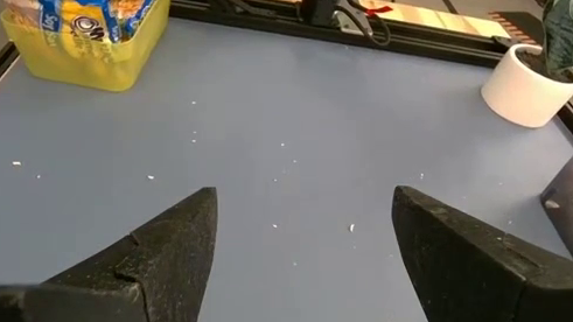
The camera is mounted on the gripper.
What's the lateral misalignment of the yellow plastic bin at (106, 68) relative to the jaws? Left 18.0cm.
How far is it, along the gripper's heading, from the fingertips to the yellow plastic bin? Approx. 27.8cm.
